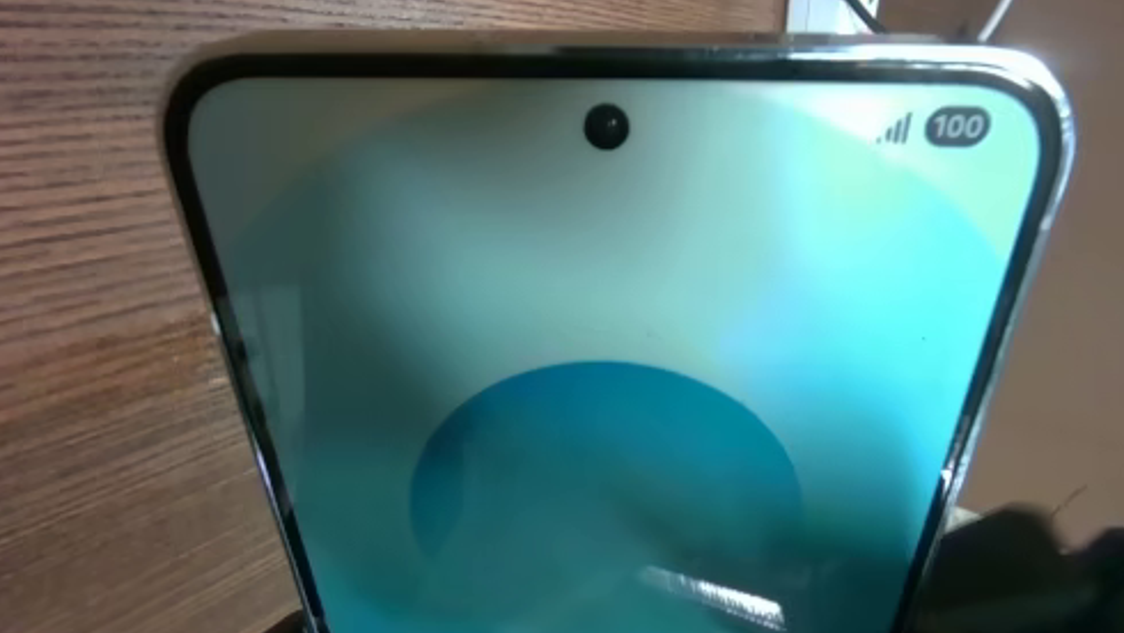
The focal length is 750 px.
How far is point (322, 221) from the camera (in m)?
0.063
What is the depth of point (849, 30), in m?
0.319
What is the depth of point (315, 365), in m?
0.070
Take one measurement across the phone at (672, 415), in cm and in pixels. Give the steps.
True size ≈ 7.1 cm
Edges: (244, 415), (978, 415)
Size in pixels = 978 - 244 = 734 px
